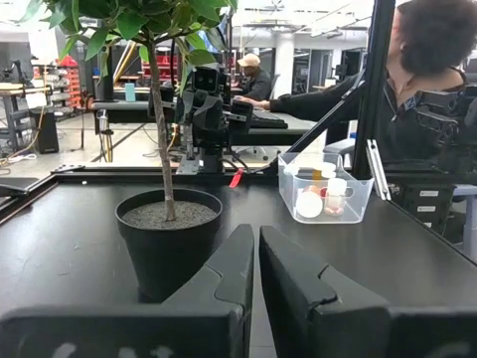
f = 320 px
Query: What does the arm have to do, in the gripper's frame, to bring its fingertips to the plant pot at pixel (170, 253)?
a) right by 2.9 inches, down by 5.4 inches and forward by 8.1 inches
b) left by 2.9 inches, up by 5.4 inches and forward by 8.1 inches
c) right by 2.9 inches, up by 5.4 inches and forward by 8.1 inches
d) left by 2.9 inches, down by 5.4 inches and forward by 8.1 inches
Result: d
